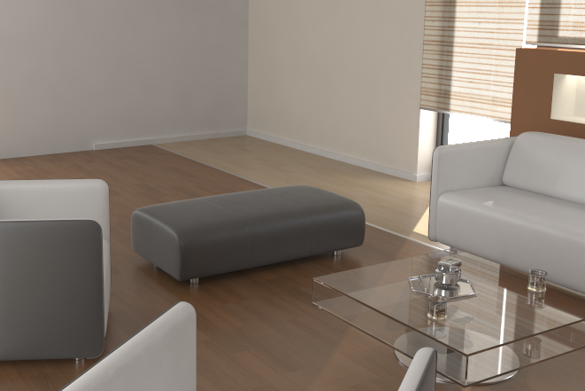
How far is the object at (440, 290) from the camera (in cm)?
347.0
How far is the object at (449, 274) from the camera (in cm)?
351.1
